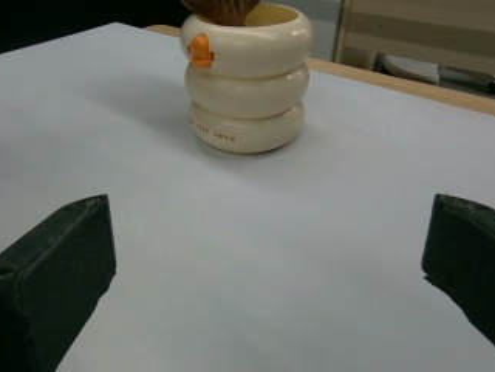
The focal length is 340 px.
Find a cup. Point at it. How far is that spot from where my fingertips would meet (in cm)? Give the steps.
Where the fingertips would meet: at (265, 205), depth ≈ 11.2 cm
Cup: at (245, 76), depth ≈ 23.9 cm
Forward = object depth - fingertip depth = 23.9 - 11.2 = 12.7 cm
Right of the fingertips ≈ -0.4 cm
Down from the fingertips ≈ -8.4 cm
Distance = sqrt(forward^2 + right^2 + down^2) = sqrt(12.7^2 + (-0.4)^2 + (-8.4)^2) = 15.2 cm
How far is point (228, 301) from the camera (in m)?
0.179
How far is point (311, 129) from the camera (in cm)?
31.5
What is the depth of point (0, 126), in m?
0.323
